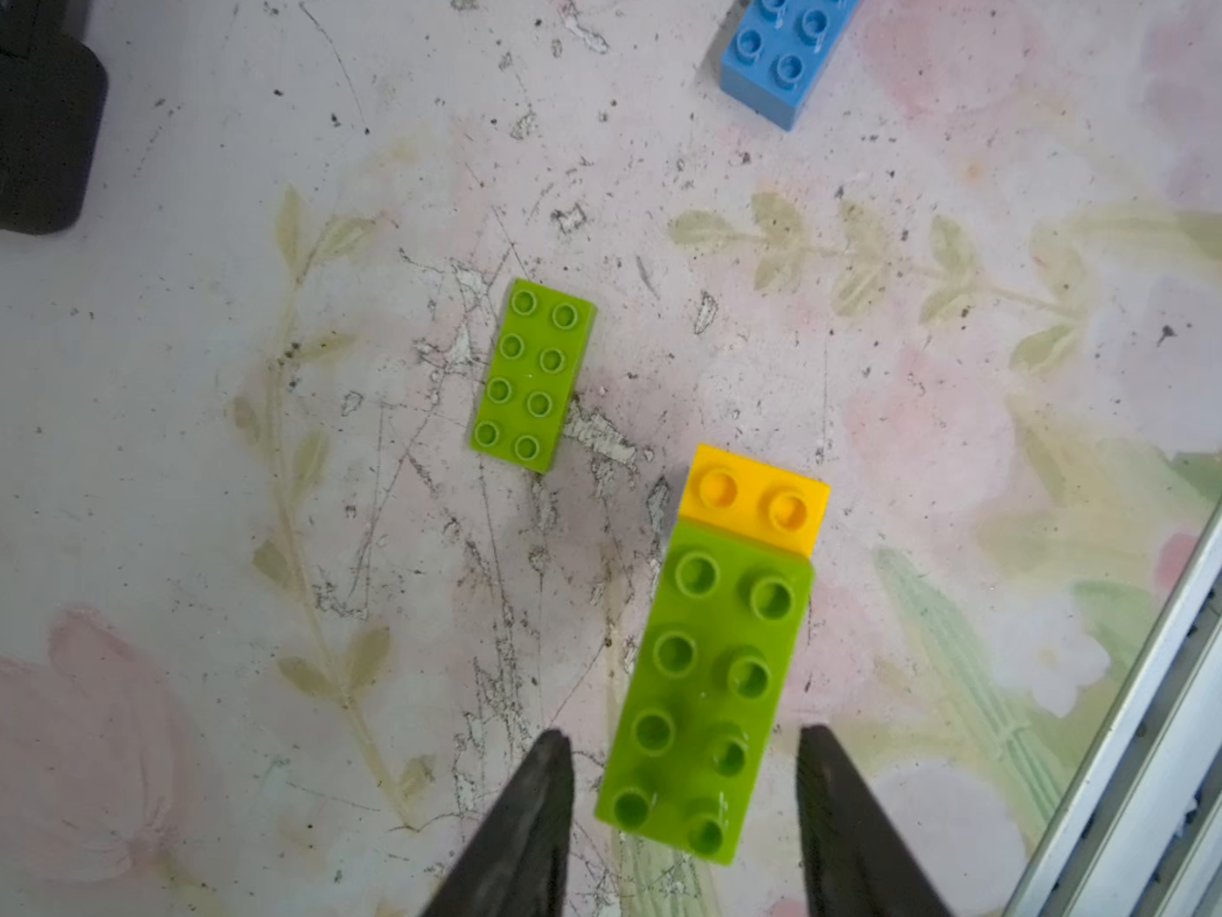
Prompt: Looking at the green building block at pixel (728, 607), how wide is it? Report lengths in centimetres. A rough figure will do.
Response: 3 cm

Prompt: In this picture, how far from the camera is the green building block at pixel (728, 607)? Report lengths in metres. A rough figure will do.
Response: Depth: 0.12 m.

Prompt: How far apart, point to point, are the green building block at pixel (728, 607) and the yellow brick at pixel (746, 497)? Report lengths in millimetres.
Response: About 25 mm.

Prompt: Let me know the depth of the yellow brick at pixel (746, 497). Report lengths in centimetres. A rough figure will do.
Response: Estimated at 13 cm.

